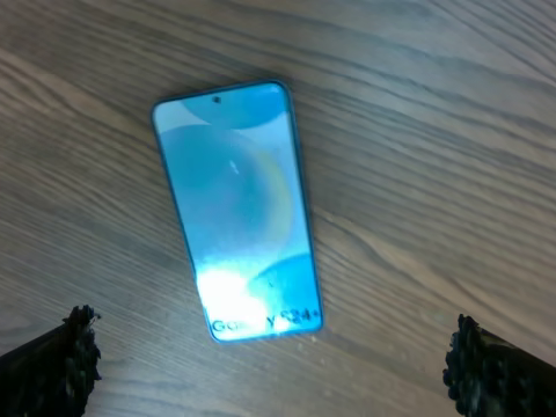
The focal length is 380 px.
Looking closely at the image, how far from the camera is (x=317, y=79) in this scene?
0.202m

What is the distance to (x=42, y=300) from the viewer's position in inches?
9.83

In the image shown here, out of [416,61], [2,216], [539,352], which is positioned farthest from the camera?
[539,352]

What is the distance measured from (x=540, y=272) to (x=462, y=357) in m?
0.189

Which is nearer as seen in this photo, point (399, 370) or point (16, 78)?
point (16, 78)

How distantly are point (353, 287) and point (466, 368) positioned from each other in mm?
154

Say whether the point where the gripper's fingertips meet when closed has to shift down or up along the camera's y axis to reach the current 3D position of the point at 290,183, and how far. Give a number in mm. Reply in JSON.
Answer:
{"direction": "up", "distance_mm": 48}

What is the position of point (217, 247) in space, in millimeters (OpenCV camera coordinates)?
(-36, 23, 225)

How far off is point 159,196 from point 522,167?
21.3 cm

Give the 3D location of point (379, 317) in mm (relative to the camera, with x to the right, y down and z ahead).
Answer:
(68, 73, 250)

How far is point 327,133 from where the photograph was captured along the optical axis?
211 mm

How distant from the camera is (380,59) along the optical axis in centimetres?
19.9

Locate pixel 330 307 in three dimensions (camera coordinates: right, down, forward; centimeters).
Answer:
(3.5, 6.5, 24.8)

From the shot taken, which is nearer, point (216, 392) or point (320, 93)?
point (320, 93)

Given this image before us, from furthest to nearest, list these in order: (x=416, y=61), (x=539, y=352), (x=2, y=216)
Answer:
(x=539, y=352), (x=2, y=216), (x=416, y=61)

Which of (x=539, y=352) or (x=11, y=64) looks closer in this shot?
(x=11, y=64)

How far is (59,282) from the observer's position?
0.245m

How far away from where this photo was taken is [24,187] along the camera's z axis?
0.735 feet

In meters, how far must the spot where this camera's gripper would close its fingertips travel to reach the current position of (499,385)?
0.050

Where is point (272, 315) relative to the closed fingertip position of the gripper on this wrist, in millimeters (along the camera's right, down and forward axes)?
(-2, 34, 145)

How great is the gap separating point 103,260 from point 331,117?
16.6 cm

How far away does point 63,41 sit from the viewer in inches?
7.78

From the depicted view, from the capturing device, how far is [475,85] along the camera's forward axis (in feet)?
0.663

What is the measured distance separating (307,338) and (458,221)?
0.405 ft

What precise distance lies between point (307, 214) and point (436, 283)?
98 mm

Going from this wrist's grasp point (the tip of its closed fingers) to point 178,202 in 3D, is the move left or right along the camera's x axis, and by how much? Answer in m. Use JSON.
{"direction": "left", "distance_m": 0.056}

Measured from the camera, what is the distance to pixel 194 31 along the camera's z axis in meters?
0.195
